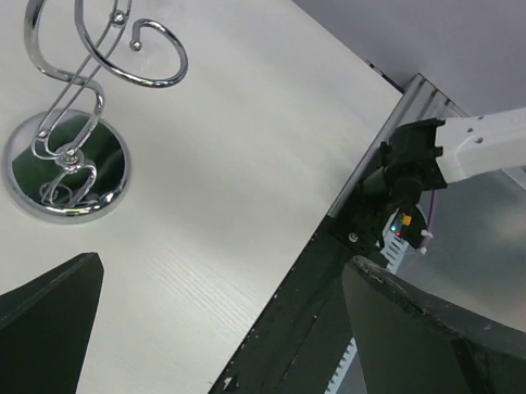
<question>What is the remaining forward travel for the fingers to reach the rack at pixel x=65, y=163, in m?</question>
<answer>Roughly 0.275 metres ahead of the tips.</answer>
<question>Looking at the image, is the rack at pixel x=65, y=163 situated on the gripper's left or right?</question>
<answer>The rack at pixel x=65, y=163? left.</answer>
